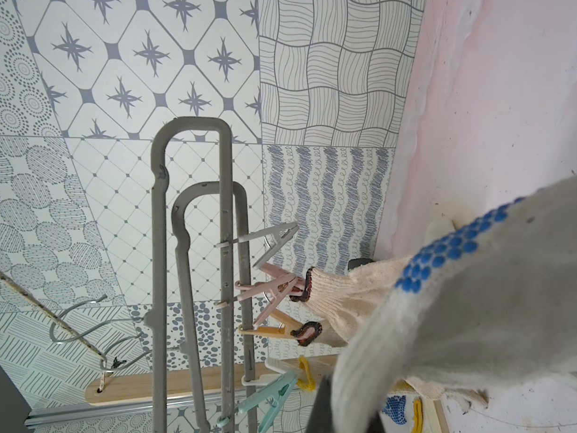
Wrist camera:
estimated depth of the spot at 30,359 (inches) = 37.2
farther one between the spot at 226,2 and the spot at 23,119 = spot at 23,119
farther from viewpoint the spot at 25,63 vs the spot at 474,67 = spot at 25,63
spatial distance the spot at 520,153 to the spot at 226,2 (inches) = 18.3
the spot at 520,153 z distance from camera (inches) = 10.9
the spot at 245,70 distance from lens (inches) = 21.9
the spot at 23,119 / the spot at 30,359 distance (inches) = 25.3
